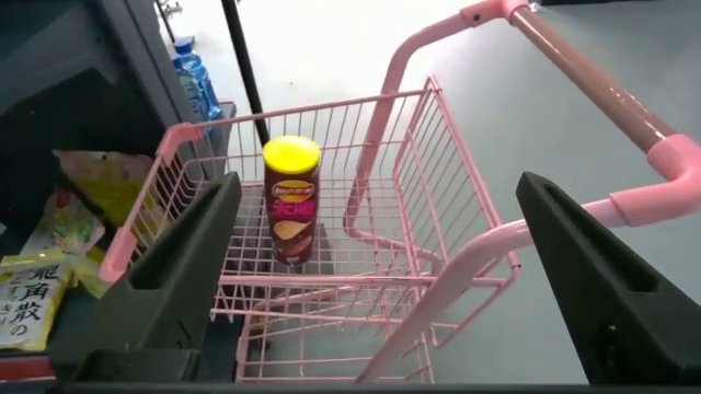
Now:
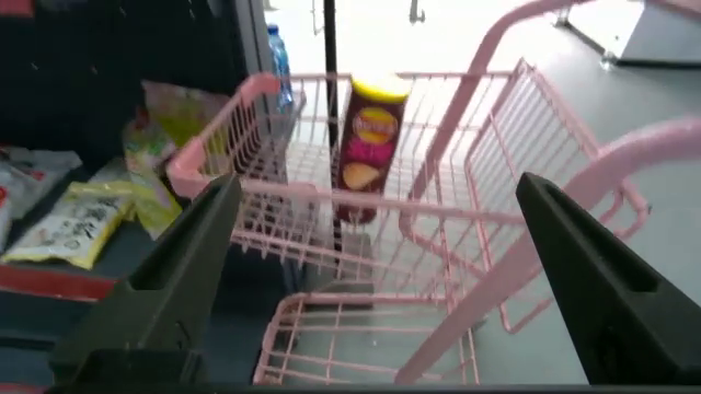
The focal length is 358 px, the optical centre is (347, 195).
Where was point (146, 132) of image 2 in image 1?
[69, 210]
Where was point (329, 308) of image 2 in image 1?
[294, 306]
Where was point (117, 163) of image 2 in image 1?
[48, 225]
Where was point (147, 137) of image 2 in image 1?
[72, 215]
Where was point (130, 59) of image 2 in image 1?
[33, 126]
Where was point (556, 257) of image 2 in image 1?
on the gripper
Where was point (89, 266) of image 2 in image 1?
[43, 347]
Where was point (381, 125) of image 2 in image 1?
[299, 189]
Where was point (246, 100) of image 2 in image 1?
[168, 157]
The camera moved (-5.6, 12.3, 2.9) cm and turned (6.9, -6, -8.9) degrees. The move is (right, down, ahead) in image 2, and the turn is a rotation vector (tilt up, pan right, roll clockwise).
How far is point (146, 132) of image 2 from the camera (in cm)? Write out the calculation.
In image 1: (69, 210)
Lens distortion: small
With the camera's turn undone = (69, 210) rotated by (-6.9, 6, 8.9) degrees = (121, 213)
Disparity in y = 213 - 132 = 81 px
Pixels from centre = 213 - 195 = 18 px
Depth = (focal length × move down - pixels from centre × move ahead) / disparity = (358 × 12.3 - 18 × 2.9) / 81 = (4403.4 - 52.2) / 81 = 4351.2 / 81 = 53.7 cm
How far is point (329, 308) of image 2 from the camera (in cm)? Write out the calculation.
In image 1: (294, 306)
Lens distortion: small
With the camera's turn undone = (294, 306) rotated by (-6.9, 6, 8.9) degrees = (310, 346)
Disparity in y = 346 - 308 = 38 px
Pixels from centre = 346 - 195 = 151 px
Depth = (focal length × move down - pixels from centre × move ahead) / disparity = (358 × 12.3 - 151 × 2.9) / 38 = (4403.4 - 437.9) / 38 = 3965.5 / 38 = 104.4 cm
